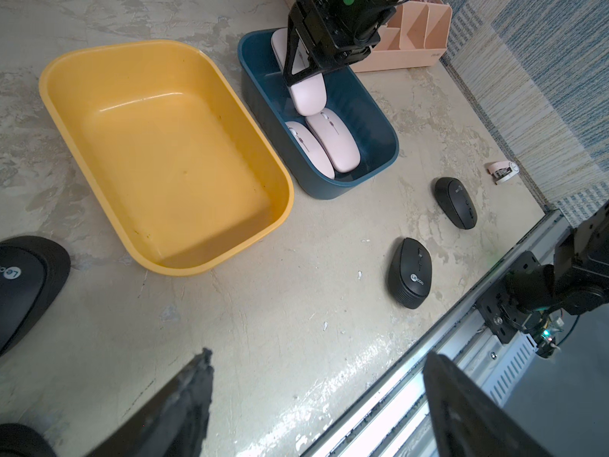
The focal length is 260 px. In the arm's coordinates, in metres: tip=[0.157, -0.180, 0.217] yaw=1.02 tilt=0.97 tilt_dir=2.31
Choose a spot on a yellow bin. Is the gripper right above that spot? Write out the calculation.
Yellow bin: pixel (182, 167)
Going straight down, the gripper lands at: (253, 358)
Offset right in the picture ≈ -0.106 m
Offset up in the picture ≈ 0.191 m
Picture right, in the arm's axes = (cos(yaw), sin(yaw)) = (cos(1.02), sin(1.02)) = (0.523, 0.852)
Picture up, in the arm's axes = (-sin(yaw), cos(yaw)) = (-0.852, 0.523)
Move = offset right × picture right + offset up × picture up = -0.106 × (0.523, 0.852) + 0.191 × (-0.852, 0.523) = (-0.218, 0.010) m
Target = tip + move = (0.157, -0.180) + (-0.218, 0.010) = (-0.061, -0.170) m
Length of the move = √((-0.218)² + 0.010²) = 0.218 m
Lined up (within 0.02 m)? 0.218 ≥ 0.02, so no
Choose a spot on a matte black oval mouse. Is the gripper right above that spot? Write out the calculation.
Matte black oval mouse: pixel (410, 269)
Going straight down, the gripper lands at: (253, 358)
Offset right in the picture ≈ 0.196 m
Offset up in the picture ≈ 0.102 m
Picture right, in the arm's axes = (cos(yaw), sin(yaw)) = (cos(1.02), sin(1.02)) = (0.523, 0.852)
Picture up, in the arm's axes = (-sin(yaw), cos(yaw)) = (-0.852, 0.523)
Move = offset right × picture right + offset up × picture up = 0.196 × (0.523, 0.852) + 0.102 × (-0.852, 0.523) = (0.016, 0.220) m
Target = tip + move = (0.157, -0.180) + (0.016, 0.220) = (0.173, 0.040) m
Length of the move = √(0.016² + 0.220²) = 0.221 m
Lined up (within 0.02 m)? 0.221 ≥ 0.02, so no
